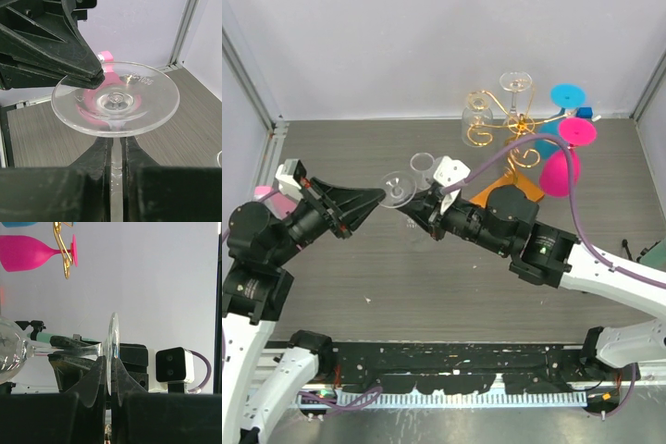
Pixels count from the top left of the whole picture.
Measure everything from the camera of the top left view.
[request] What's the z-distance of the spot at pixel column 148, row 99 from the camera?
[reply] About 106 mm.
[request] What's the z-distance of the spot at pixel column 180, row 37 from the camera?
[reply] About 807 mm.
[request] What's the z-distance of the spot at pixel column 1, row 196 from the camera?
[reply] About 32 mm.
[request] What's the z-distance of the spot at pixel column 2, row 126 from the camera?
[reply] About 604 mm.
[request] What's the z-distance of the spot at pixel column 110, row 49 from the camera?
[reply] About 732 mm.
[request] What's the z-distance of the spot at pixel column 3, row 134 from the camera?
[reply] About 586 mm.
